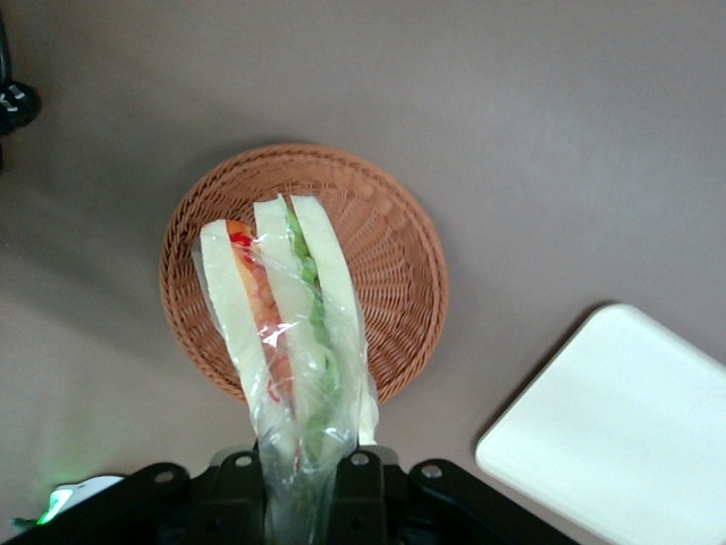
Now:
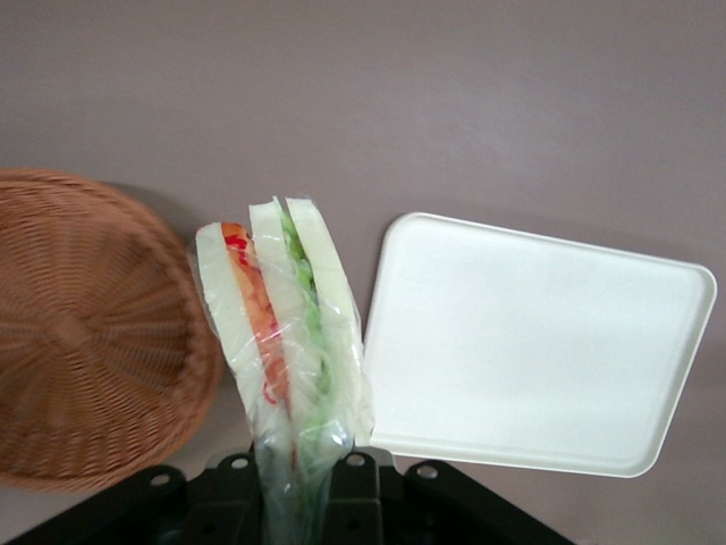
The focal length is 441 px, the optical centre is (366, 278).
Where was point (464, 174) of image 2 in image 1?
[681, 289]
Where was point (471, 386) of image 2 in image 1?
[588, 453]
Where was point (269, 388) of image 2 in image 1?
moved
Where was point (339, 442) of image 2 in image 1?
moved
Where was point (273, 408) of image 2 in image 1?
moved
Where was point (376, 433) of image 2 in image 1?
[494, 456]
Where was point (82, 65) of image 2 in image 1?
[422, 79]
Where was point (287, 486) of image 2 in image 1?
moved
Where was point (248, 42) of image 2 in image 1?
[567, 113]
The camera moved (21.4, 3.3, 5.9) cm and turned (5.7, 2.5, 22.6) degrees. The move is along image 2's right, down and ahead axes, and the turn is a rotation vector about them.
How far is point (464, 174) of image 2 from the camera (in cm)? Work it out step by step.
In image 1: (681, 289)
Lens distortion: small
Corrected for the turn = (681, 289) rotated by (-5.7, -2.5, -22.6) degrees = (641, 217)
Disparity in x = 641 - 464 = 177 px
Pixels from centre = 641 - 366 = 275 px
Depth = (focal length * move right - pixels from centre * move ahead) / disparity = (441 * 21.4 - 275 * 5.9) / 177 = (9437.4 - 1622.5) / 177 = 7814.9 / 177 = 44.2 cm
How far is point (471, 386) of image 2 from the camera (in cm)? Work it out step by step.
In image 1: (588, 453)
Lens distortion: small
Corrected for the turn = (588, 453) rotated by (-5.7, -2.5, -22.6) degrees = (631, 402)
Disparity in x = 631 - 471 = 160 px
Pixels from centre = 631 - 366 = 265 px
Depth = (focal length * move right - pixels from centre * move ahead) / disparity = (441 * 21.4 - 265 * 5.9) / 160 = (9437.4 - 1563.5) / 160 = 7873.9 / 160 = 49.2 cm
